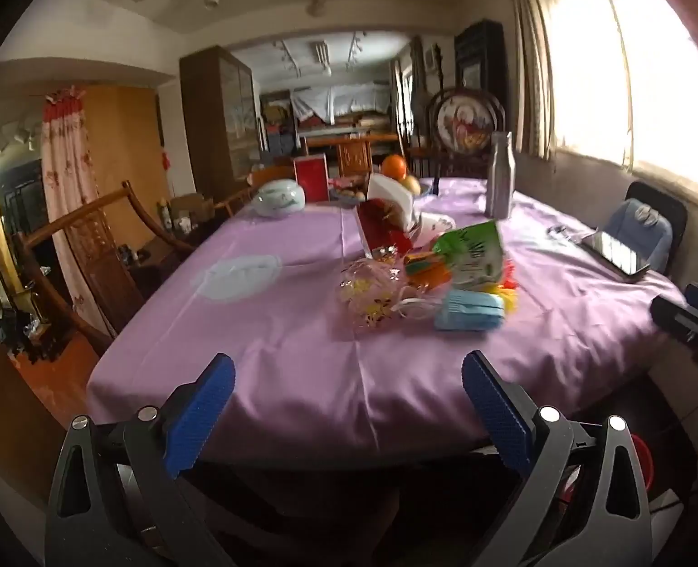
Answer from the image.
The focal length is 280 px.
> Quick one: the spot at pixel (276, 140) nearer the lens than the spot at pixel (380, 454)? Yes or no?
no
> Quick one: the spot at pixel (331, 61) nearer the lens than the spot at pixel (482, 340)? Yes or no?
no
> Quick one: the spot at pixel (392, 42) nearer the lens than the spot at pixel (343, 240)? Yes or no?
no
> Range to the spot at pixel (151, 129)? In feet, please. Leave out the unit.
5.8
